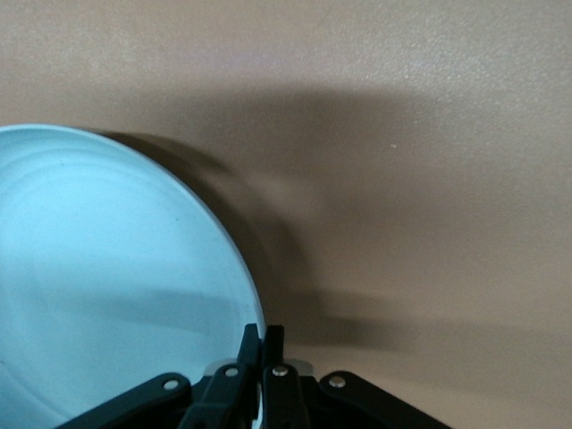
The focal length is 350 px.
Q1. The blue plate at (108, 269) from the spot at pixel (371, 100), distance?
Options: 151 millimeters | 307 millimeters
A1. 151 millimeters

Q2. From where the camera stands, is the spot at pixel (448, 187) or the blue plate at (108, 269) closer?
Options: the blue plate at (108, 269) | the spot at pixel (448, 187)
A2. the spot at pixel (448, 187)

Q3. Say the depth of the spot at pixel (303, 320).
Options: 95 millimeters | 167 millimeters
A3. 167 millimeters

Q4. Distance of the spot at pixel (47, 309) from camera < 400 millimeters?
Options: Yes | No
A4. Yes

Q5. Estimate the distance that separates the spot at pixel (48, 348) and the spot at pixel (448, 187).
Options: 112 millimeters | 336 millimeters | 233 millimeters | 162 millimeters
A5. 233 millimeters

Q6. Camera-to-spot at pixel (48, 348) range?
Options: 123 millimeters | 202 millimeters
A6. 202 millimeters

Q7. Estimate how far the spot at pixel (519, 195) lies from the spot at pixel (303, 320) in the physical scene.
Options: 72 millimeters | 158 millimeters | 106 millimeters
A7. 106 millimeters

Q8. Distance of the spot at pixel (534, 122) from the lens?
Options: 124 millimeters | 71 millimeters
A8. 124 millimeters

